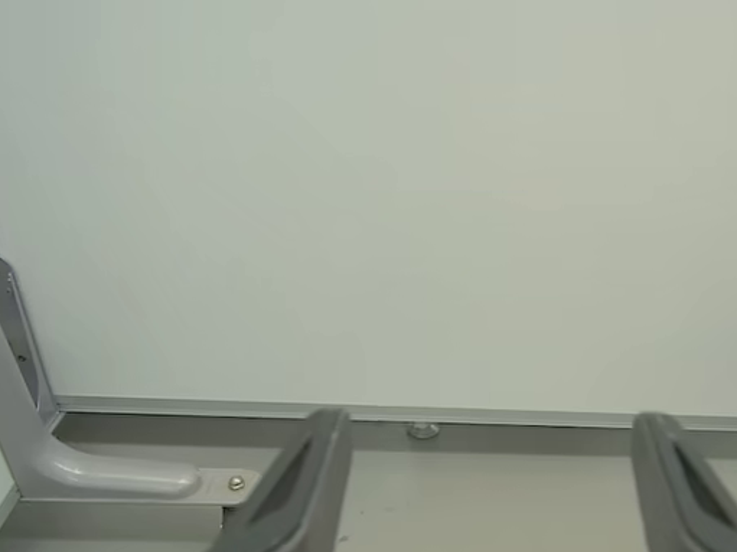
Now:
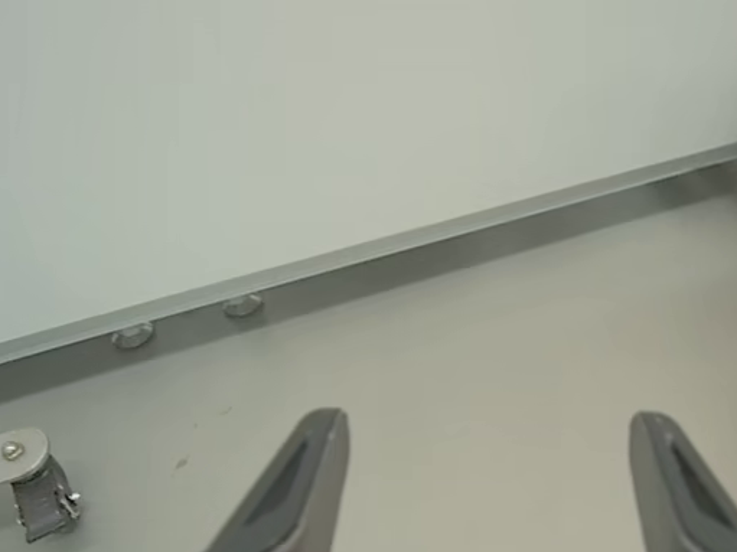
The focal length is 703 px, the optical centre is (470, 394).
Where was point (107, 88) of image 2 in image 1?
[406, 252]
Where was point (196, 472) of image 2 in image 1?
[353, 550]
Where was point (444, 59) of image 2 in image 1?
[650, 296]
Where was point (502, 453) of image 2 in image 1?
out of view
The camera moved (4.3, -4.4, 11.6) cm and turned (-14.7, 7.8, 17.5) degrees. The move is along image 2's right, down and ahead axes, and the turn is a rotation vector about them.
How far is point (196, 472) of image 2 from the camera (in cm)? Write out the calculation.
In image 1: (353, 550)
Lens distortion: small
Corrected for the turn = (353, 550) rotated by (14.7, -7.8, -17.5) degrees = (283, 414)
Shift in x = 283 - 196 = 87 px
Pixels from centre = 283 - 470 = -187 px
Depth = (focal length * move right - pixels from centre * move ahead) / shift = (703 * 4.3 - (-187) * 11.6) / 87 = (3022.9 - (-2169.2)) / 87 = 5192.1 / 87 = 59.7 cm
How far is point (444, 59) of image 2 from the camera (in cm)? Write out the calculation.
In image 1: (650, 296)
Lens distortion: small
Corrected for the turn = (650, 296) rotated by (14.7, -7.8, -17.5) degrees = (494, 69)
Shift in x = 494 - 444 = 50 px
Pixels from centre = 494 - 470 = 24 px
Depth = (focal length * move right - pixels from centre * move ahead) / shift = (703 * 4.3 - 24 * 11.6) / 50 = (3022.9 - 278.4) / 50 = 2744.5 / 50 = 54.9 cm
